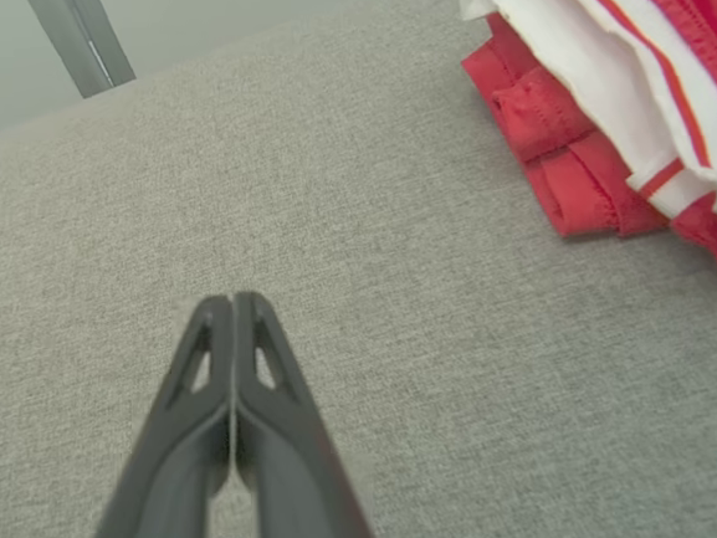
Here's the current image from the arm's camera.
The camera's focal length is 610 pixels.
Please tell me whether the spot at pixel x=26, y=218 or the spot at pixel x=159, y=29 is farther from the camera. -> spot at pixel x=159, y=29
Any idea how far the spot at pixel x=6, y=205 is from the spot at pixel x=159, y=29 in mm? -> 401
quick q: the spot at pixel x=6, y=205 farther from cam than the spot at pixel x=628, y=177? -> Yes.
i need the depth for the spot at pixel x=713, y=123
Use mm. -> 188
